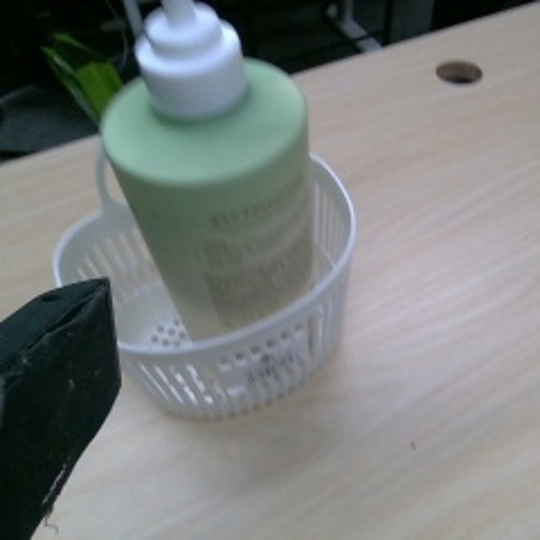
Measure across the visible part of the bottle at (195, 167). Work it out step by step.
True size ~ 7.4 cm
Endpoints: (126, 199), (306, 117)
Size in pixels = sqrt((306 - 126)**2 + (199 - 117)**2) = 198 px
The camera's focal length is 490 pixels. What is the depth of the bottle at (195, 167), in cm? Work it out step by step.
Depth = focal length * true size / size in pixels = 490 * 7.4 / 198 = 18.3 cm
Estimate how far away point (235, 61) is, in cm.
16.9
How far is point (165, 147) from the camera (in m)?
0.172
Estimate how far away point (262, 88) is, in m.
0.184
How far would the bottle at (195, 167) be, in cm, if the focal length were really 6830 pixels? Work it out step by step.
Depth = focal length * true size / size in pixels = 6830 * 7.4 / 198 = 255.3 cm
